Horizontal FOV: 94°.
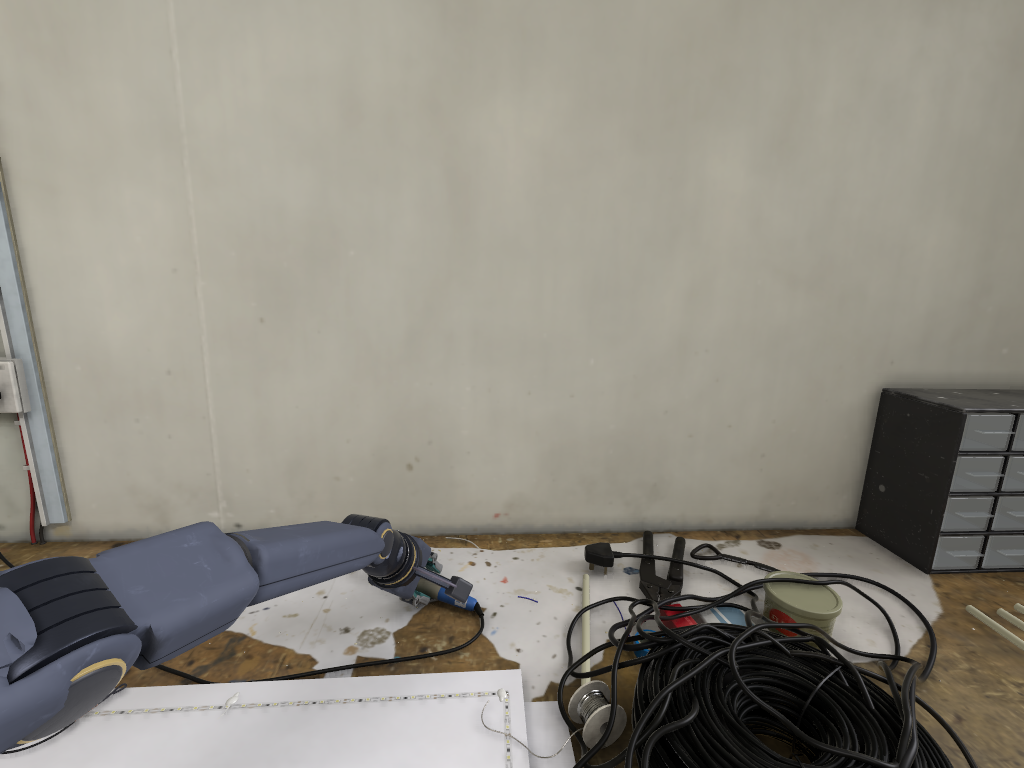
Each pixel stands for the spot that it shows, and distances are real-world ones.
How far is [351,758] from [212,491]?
0.572 meters

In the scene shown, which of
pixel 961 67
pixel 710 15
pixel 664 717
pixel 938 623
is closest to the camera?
pixel 664 717

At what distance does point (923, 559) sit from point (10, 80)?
1657mm

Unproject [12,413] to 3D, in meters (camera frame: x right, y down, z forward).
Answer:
(-0.841, 0.050, 0.800)

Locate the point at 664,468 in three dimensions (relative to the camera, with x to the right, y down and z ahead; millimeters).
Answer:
(296, 164, 923)

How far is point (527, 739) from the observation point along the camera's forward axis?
503 mm

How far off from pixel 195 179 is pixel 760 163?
934mm

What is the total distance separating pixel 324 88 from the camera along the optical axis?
74.0 cm

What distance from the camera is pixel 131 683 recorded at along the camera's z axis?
56.2 centimetres

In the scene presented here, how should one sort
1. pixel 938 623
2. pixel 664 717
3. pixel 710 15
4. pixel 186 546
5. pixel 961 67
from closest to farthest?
pixel 186 546, pixel 664 717, pixel 938 623, pixel 710 15, pixel 961 67

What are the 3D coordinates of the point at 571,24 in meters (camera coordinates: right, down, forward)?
(0.094, -0.569, 0.751)

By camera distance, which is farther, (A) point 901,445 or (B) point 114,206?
(A) point 901,445

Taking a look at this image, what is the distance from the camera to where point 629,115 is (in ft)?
2.579

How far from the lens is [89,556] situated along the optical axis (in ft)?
2.660

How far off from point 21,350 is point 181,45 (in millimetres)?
546

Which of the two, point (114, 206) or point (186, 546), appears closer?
point (186, 546)

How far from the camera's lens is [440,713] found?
52.1 cm

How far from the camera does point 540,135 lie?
781 millimetres

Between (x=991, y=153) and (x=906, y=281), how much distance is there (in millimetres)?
255

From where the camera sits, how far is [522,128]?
2.547 ft

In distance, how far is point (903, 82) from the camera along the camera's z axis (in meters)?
0.812

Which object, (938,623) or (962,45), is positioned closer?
(938,623)

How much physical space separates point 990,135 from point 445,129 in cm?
96.0
